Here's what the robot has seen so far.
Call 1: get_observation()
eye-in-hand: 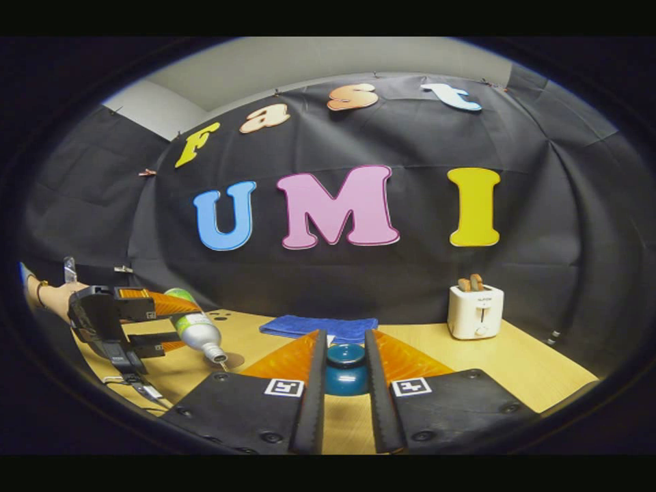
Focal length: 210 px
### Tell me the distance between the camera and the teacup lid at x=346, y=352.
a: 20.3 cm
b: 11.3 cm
b

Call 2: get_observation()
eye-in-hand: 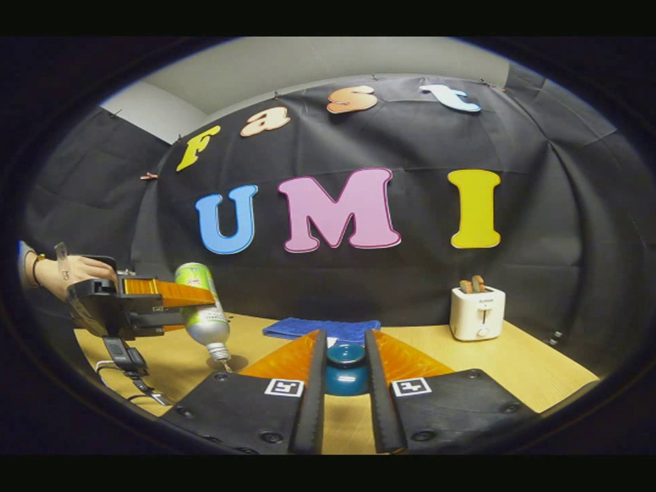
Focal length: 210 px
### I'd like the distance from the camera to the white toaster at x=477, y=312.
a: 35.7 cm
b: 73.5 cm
a

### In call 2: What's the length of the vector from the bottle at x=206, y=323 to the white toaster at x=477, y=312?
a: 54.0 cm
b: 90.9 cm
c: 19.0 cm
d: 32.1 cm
a

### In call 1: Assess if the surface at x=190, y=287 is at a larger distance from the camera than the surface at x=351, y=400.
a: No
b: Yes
b

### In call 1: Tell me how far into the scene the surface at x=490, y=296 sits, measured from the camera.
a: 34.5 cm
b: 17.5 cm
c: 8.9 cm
a

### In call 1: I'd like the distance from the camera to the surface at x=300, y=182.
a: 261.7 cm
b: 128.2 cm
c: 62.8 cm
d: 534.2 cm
c

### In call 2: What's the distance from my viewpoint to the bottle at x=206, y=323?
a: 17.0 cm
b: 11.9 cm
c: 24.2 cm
c

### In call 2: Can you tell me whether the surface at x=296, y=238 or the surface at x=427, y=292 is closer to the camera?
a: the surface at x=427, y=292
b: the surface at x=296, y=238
a

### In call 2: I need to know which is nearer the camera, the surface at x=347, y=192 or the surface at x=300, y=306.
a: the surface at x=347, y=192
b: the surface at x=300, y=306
a

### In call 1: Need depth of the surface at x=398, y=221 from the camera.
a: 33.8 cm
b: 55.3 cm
b

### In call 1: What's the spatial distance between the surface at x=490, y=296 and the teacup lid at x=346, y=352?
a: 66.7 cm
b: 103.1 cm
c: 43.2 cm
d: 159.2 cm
c

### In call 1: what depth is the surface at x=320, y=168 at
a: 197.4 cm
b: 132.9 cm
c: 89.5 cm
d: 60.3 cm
d

